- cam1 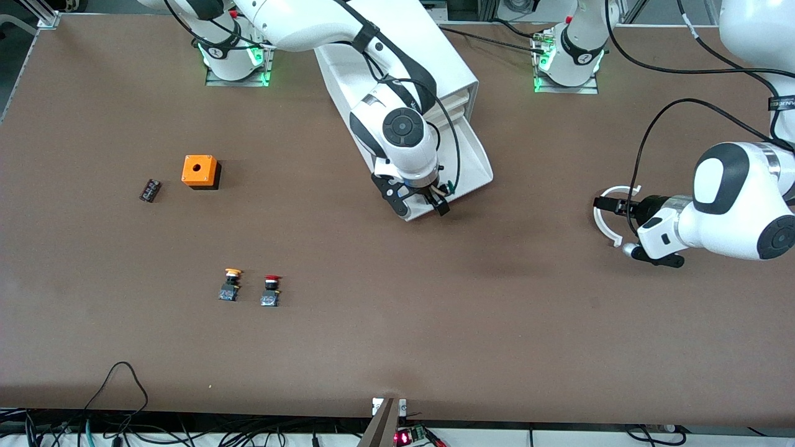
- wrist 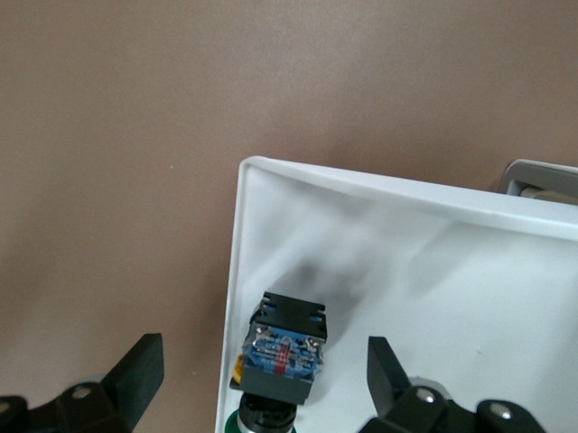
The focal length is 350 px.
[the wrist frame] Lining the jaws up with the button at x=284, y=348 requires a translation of 0.8 cm to the right and 0.1 cm down.
